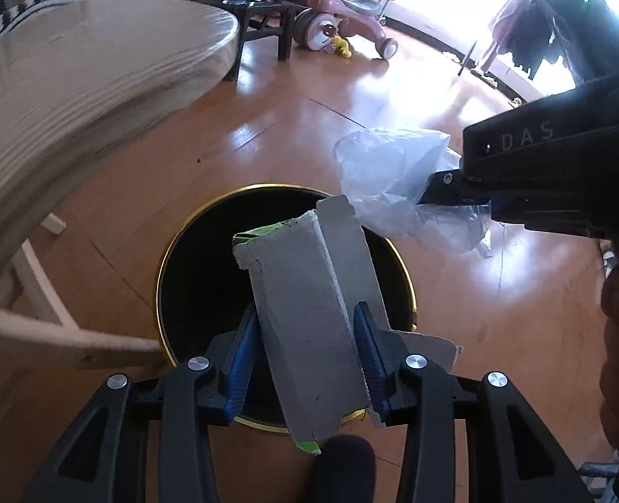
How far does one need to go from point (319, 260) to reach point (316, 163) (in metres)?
0.65

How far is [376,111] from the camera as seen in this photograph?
3.137ft

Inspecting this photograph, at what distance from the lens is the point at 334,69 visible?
3.573ft

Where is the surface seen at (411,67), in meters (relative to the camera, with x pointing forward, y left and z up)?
(1.461, -0.684, 1.205)

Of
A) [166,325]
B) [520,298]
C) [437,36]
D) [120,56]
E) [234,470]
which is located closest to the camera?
[120,56]

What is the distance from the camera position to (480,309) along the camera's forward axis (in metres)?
0.61

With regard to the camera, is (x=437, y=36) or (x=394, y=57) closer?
(x=394, y=57)

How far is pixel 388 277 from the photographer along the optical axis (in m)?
0.30

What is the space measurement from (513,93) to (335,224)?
3329 mm

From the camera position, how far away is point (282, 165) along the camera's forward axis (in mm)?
682

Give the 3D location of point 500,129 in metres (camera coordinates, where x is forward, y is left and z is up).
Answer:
(0.060, -0.055, 0.034)

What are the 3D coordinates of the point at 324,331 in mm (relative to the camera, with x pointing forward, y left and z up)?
(109, -6, -32)

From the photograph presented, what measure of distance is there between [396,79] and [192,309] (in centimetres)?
148.4

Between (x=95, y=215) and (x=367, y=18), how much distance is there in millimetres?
1585

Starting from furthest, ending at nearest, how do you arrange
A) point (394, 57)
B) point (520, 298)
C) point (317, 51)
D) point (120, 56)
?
point (394, 57) > point (317, 51) > point (520, 298) > point (120, 56)

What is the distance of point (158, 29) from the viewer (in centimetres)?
9.0

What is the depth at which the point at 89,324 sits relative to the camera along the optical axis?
0.39 m

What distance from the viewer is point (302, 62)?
105.1 centimetres

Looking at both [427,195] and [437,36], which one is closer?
[427,195]

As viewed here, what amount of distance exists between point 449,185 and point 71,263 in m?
0.64

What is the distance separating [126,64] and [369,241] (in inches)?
11.08

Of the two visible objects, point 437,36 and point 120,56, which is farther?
point 437,36

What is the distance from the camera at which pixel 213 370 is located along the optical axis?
75mm
